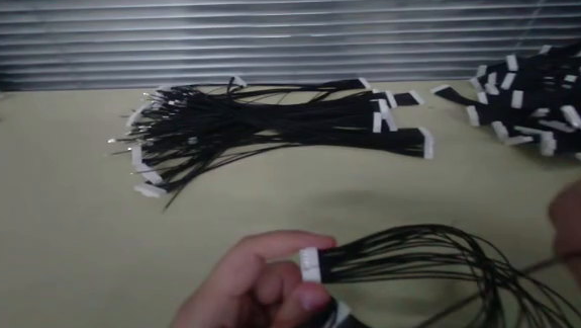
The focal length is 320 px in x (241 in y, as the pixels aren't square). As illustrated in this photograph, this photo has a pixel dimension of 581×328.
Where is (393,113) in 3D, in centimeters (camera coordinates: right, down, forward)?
(13.4, -8.7, 41.3)

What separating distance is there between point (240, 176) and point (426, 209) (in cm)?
17.3

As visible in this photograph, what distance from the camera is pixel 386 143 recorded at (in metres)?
0.365

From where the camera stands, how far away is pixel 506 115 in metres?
0.377

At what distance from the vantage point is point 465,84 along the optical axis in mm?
460

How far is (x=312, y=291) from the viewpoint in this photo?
0.168 meters

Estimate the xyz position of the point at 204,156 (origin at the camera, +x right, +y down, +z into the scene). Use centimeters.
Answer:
(-9.3, -1.3, 35.5)

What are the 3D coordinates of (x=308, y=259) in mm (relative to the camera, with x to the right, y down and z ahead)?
(9, 57, 176)

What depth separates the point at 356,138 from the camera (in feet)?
1.214

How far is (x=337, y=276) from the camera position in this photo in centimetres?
17.9

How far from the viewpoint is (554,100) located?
36.4 centimetres

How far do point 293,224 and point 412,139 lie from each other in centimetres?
18.2

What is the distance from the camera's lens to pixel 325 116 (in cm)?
38.6

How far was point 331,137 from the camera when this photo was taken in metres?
0.371
